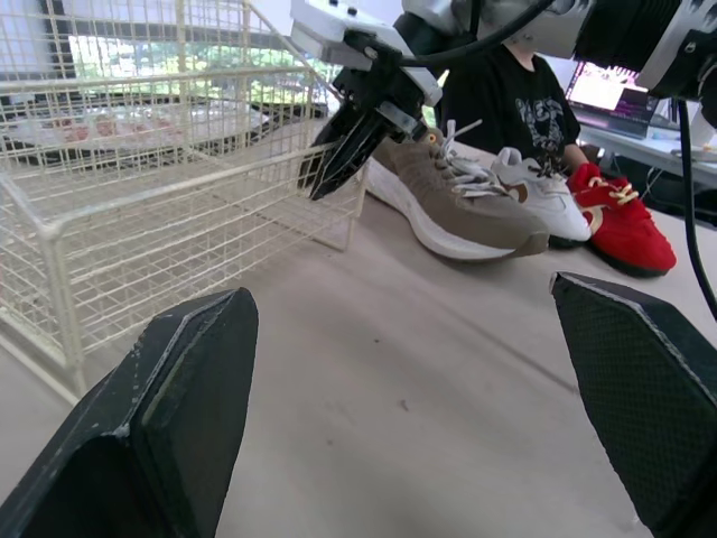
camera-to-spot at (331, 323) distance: 30 centimetres
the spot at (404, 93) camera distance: 28 centimetres
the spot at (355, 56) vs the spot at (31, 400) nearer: the spot at (31, 400)
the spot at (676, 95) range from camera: 27 centimetres
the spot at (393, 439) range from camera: 22 centimetres
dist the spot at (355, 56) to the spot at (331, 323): 17 centimetres
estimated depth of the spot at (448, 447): 22 centimetres
